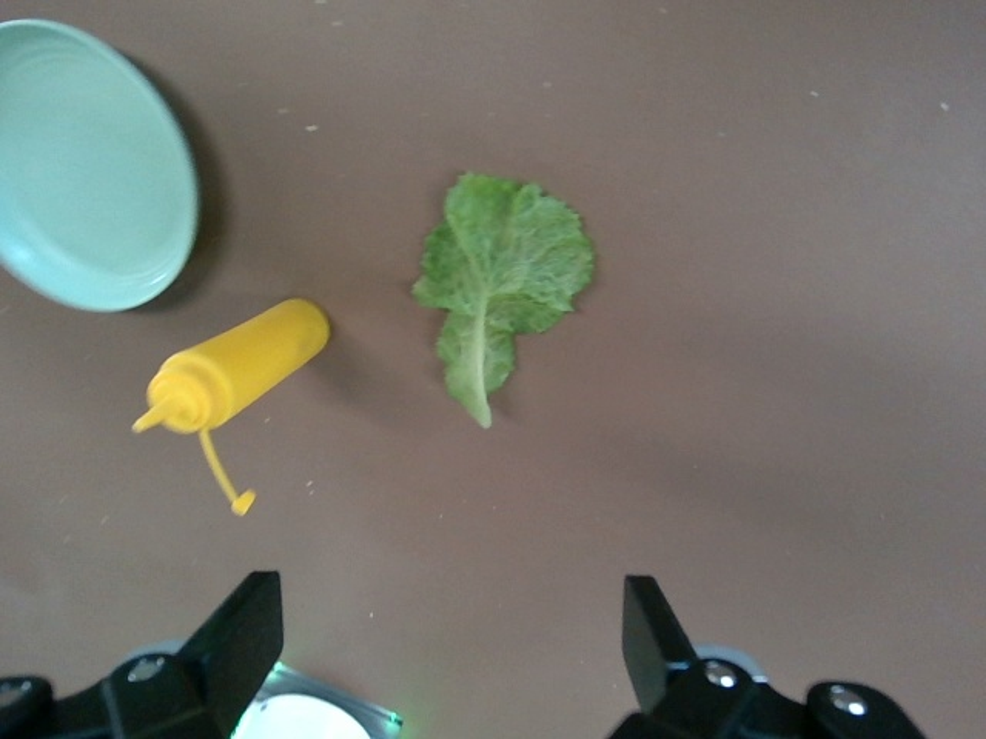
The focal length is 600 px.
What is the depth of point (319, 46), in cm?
38.7
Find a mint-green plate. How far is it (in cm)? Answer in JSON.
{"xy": [97, 168], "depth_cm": 44.4}
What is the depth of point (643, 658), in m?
0.13
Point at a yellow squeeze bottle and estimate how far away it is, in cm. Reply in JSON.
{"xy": [210, 381], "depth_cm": 34.0}
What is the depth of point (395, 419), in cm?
48.5
